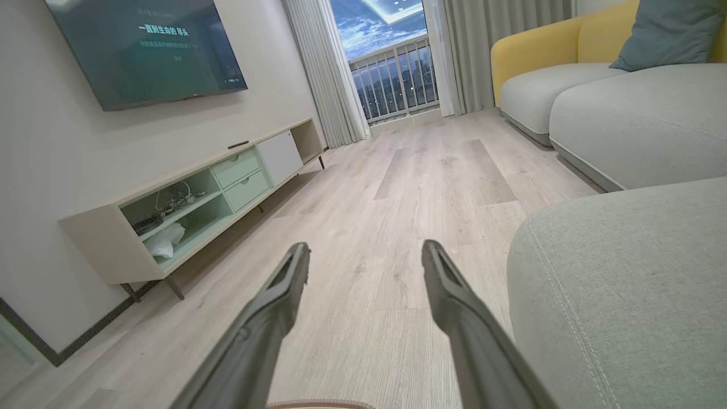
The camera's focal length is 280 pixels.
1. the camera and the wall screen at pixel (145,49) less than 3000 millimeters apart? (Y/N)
Y
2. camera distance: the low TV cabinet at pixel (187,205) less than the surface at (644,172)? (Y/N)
N
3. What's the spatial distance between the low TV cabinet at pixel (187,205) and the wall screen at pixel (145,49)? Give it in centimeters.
94.1 centimeters
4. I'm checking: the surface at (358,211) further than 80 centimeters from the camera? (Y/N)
Y
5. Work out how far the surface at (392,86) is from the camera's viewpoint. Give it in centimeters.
384.6 centimeters
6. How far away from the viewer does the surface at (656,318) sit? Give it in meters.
0.239 meters
